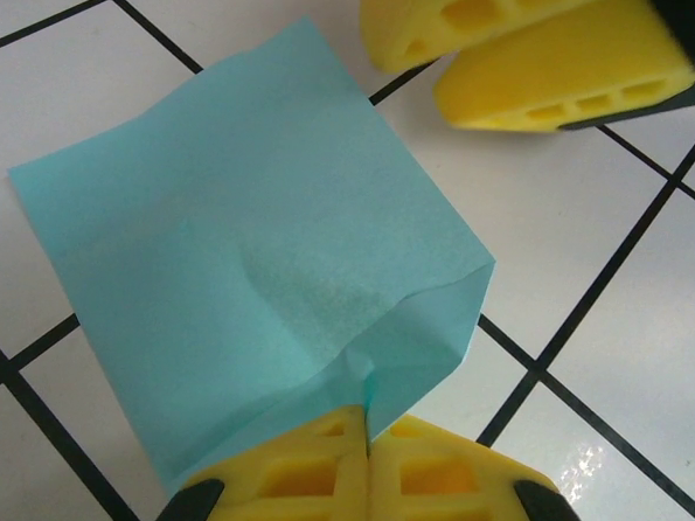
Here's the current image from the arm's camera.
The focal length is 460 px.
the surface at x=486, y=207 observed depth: 6.1 inches.
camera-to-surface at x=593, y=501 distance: 4.7 inches.
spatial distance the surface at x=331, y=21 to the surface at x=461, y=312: 5.0 inches.
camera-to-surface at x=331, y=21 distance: 7.3 inches.
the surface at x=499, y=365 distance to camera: 5.2 inches.
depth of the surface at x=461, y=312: 5.4 inches.
